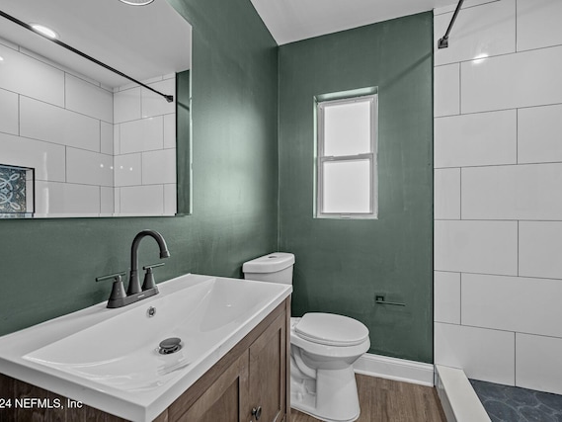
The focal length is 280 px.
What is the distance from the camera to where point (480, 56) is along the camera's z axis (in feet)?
5.71

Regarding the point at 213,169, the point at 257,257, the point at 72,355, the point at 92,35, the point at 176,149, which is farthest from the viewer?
the point at 257,257

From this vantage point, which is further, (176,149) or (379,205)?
(379,205)

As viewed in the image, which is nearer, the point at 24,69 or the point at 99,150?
the point at 24,69

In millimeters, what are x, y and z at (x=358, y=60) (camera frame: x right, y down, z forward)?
(566, -1095, 2017)

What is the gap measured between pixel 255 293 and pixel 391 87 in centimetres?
169

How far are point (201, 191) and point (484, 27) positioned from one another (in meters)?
2.04

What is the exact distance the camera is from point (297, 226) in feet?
7.17

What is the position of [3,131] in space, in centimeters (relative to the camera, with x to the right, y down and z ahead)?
(-68, -19, 71)

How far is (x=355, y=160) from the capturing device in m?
2.14

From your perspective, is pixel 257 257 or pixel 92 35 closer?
pixel 92 35

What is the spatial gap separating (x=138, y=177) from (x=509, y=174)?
2.03m

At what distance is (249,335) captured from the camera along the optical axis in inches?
33.3

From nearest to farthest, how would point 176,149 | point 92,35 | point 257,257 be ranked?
point 92,35
point 176,149
point 257,257

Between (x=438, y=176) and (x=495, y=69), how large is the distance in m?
0.73

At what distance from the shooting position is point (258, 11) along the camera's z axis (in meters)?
1.90

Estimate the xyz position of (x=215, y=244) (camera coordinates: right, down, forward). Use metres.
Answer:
(-0.35, 0.18, 1.51)

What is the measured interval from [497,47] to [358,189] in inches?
48.4

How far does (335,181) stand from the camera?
2.20m

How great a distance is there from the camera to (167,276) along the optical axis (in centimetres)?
120

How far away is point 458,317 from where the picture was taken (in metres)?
1.78

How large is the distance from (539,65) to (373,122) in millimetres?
989

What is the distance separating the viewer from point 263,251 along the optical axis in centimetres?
202
